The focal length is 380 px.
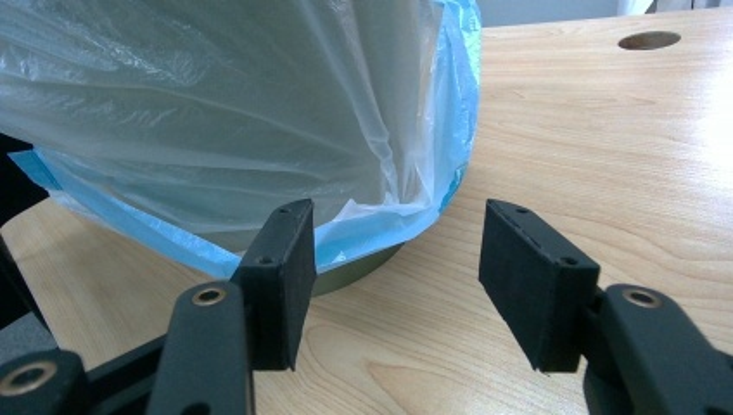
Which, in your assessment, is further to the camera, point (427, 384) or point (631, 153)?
point (631, 153)

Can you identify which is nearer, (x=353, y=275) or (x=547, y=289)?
(x=547, y=289)

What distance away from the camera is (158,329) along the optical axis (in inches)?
9.32

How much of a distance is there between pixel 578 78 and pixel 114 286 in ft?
1.420

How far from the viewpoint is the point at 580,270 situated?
7.1cm

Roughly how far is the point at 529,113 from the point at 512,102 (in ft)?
0.093

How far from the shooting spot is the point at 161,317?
245 millimetres

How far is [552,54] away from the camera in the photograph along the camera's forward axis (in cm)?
40.4

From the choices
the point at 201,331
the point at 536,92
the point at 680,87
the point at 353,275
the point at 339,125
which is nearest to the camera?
the point at 201,331

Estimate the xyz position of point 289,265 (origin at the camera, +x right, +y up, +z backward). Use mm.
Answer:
(-16, -12, -79)

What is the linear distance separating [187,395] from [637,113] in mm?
335

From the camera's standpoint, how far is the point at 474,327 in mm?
179

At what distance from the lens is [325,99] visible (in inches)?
5.88

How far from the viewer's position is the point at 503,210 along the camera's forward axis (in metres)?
0.096

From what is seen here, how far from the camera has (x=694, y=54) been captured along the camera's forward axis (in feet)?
1.058

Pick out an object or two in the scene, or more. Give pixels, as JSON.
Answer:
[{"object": "bag", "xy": [215, 113]}]

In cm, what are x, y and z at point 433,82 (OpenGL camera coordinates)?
(3.2, 6.0, -18.0)

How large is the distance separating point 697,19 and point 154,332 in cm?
55.2
